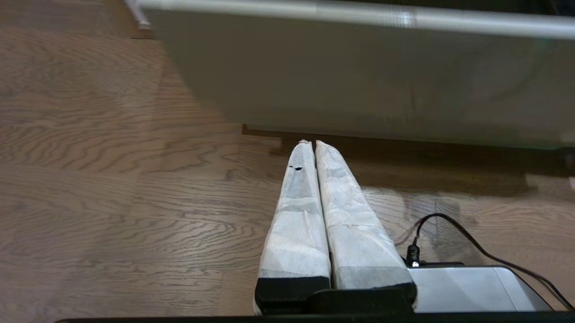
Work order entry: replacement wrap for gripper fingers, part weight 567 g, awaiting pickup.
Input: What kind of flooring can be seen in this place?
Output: The floor is brown with a wood grain.
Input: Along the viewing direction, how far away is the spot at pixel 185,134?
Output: approximately 977 mm
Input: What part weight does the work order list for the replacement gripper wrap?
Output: The work order lists a part weight of 567 g.
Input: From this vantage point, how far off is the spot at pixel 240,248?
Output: approximately 871 mm
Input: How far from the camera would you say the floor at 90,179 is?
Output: approximately 926 mm
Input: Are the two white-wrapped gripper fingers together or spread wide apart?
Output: Close together
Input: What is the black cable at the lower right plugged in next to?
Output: The cable's plug is next to a flat silver-grey object at the bottom edge of the photo.
